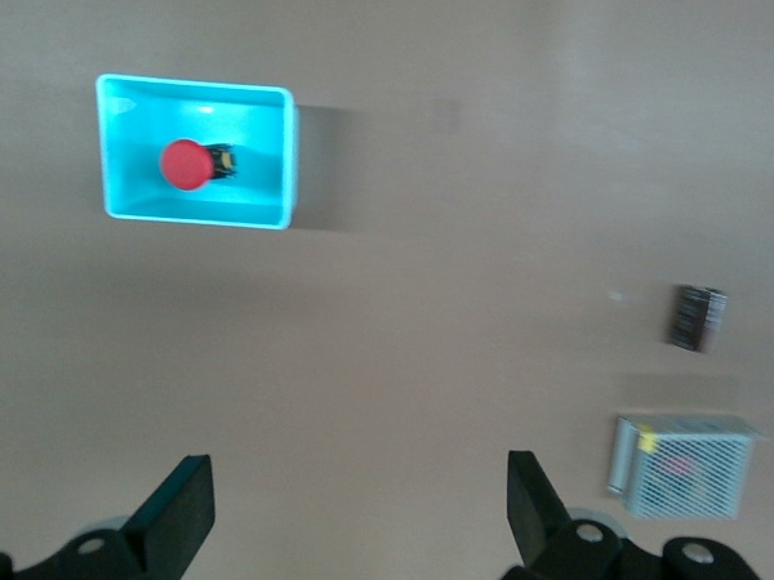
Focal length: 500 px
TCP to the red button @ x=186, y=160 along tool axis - 22.9 centimeters
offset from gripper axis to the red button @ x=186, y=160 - left by 15.0 centimeters; up by 13.1 centimeters
